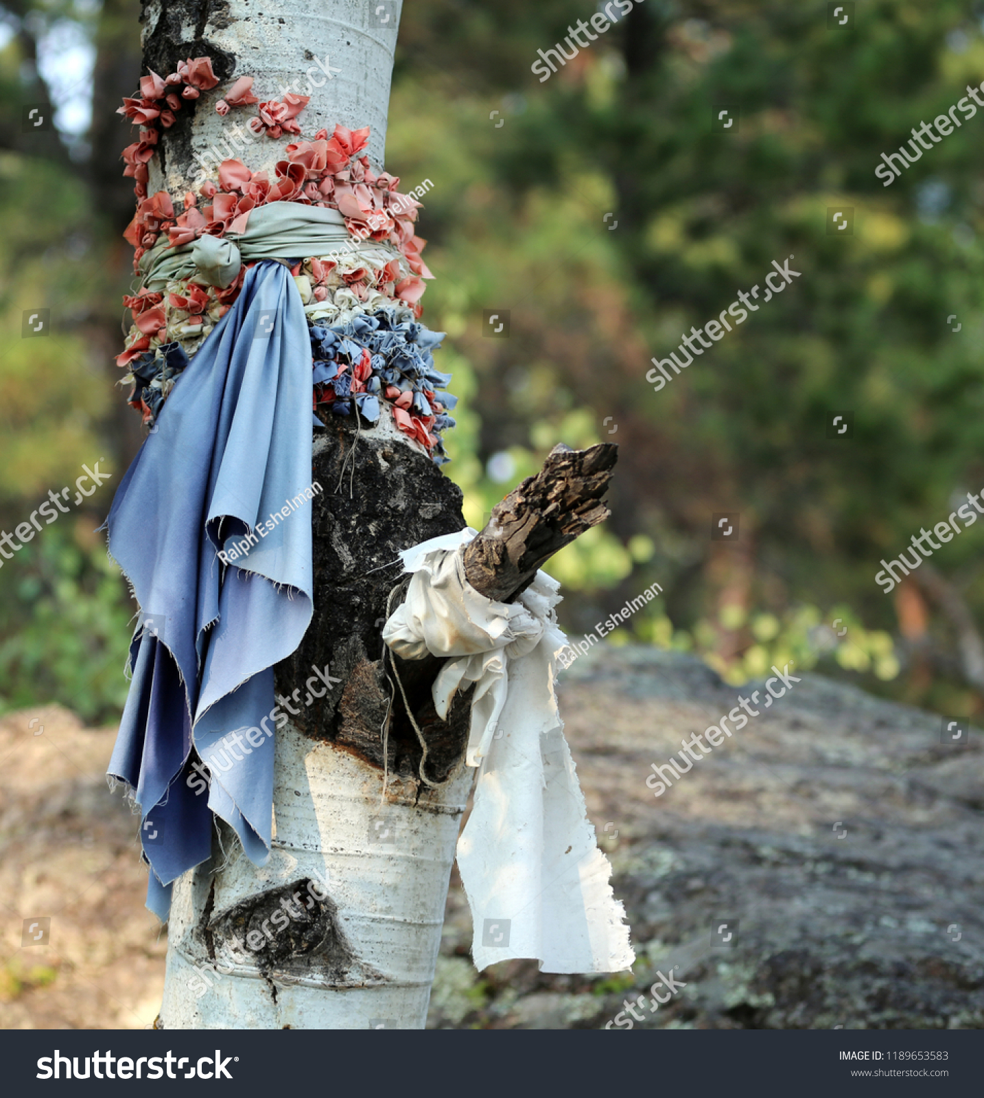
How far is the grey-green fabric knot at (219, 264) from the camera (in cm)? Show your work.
Edge pixels: (216, 237), (216, 287)
Physical size ~ 3.6 cm
Size in pixels = 287 - 237 = 50 px
Focal length ~ 6140 px
Depth = focal length * physical size / size in pixels = 6140 * 3.6 / 50 = 442.1 cm
